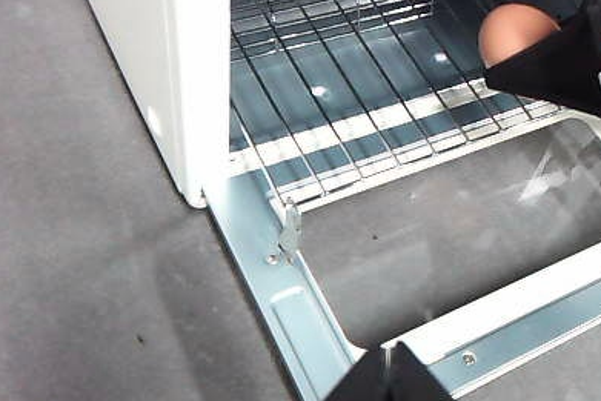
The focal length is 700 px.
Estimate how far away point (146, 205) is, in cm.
41.8
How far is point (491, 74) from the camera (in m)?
0.423
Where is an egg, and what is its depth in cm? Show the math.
Location: (512, 26)
Opposite edges: (480, 45), (543, 10)
Size in pixels = sqrt((543 - 480)^2 + (45 - 10)^2) = 72 px
Actual size ≈ 4.3 cm
Distance = focal length * actual size / size in pixels = 700 * 4.3 / 72 = 41.8 cm
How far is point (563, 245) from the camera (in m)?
0.463
